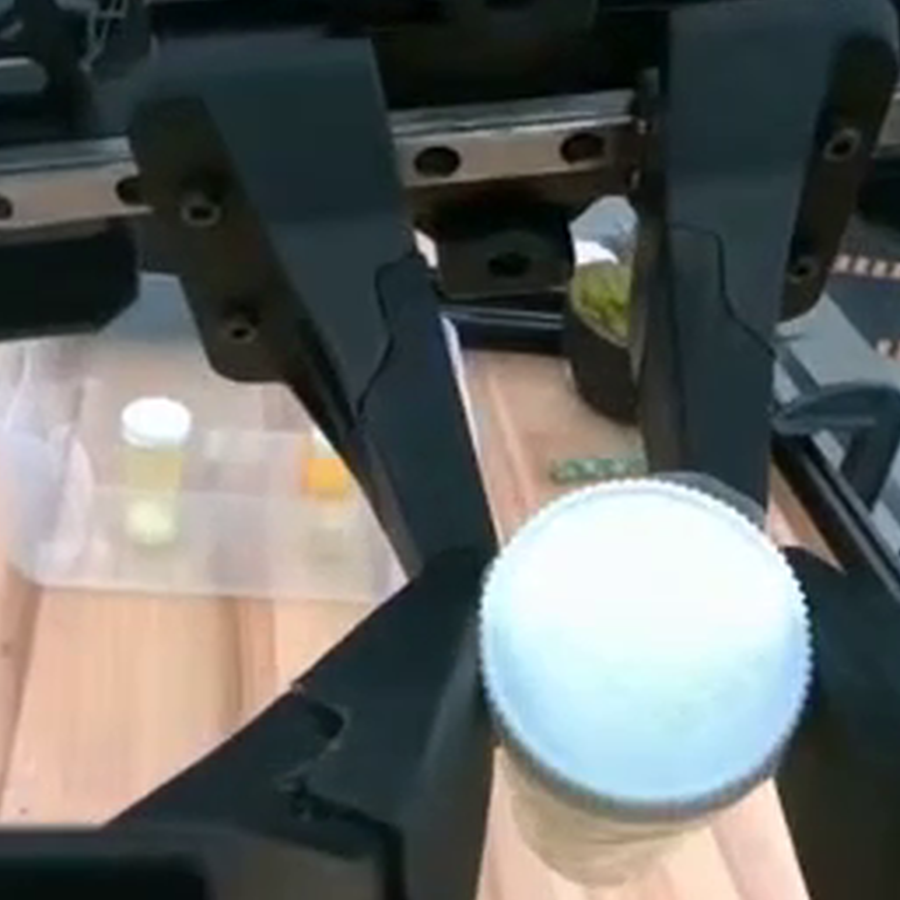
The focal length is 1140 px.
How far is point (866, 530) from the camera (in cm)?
61.1
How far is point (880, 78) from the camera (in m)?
0.153
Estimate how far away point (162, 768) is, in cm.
40.9
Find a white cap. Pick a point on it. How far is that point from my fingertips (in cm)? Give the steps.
Where the fingertips would meet: pixel (644, 591), depth ≈ 10.9 cm
White cap: pixel (642, 642), depth ≈ 9.0 cm
Ahead = object depth - fingertip depth = 9.0 - 10.9 = -1.9 cm
Right of the fingertips ≈ -0.2 cm
Down from the fingertips ≈ 0.1 cm
Straight-line distance = √(ahead² + right² + down²) = √((-1.9)² + (-0.2)² + 0.1²) = 1.9 cm
